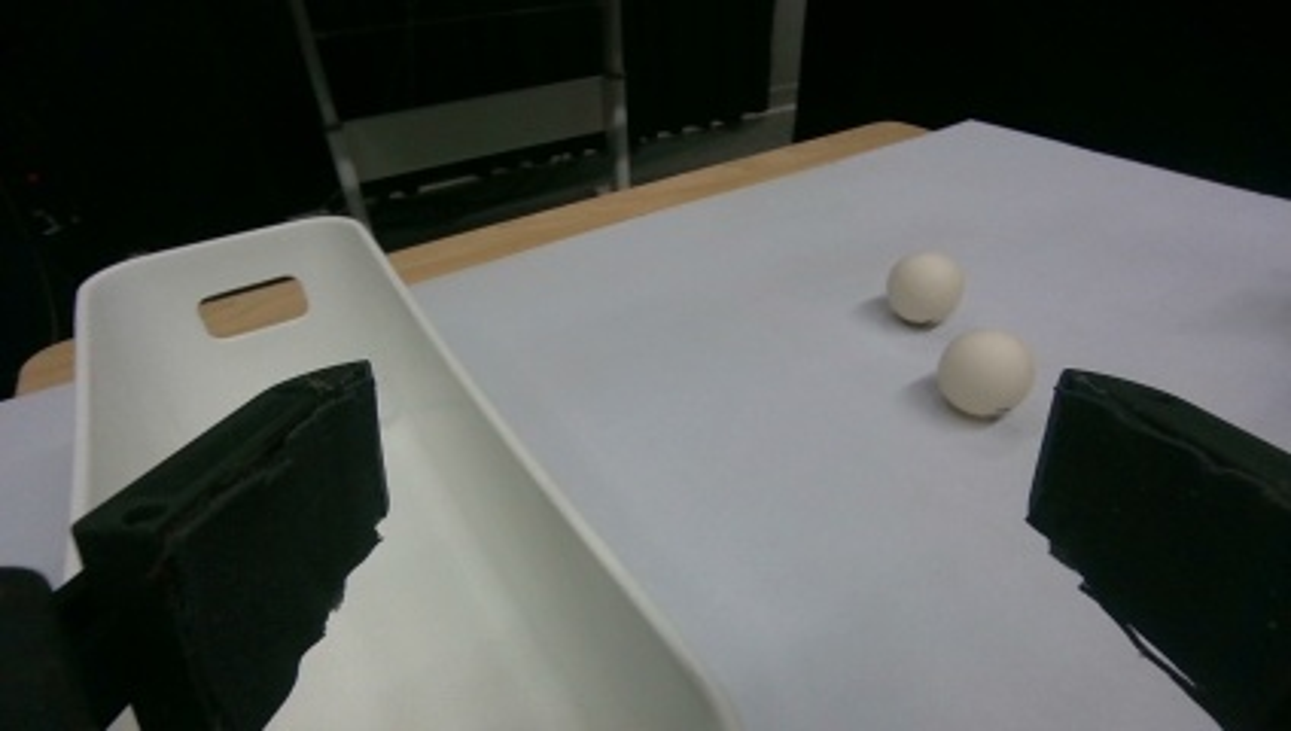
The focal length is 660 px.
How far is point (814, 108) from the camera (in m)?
1.344
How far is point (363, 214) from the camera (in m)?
1.652
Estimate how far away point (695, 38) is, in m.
2.485
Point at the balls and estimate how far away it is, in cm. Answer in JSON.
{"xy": [927, 284], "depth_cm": 35.2}
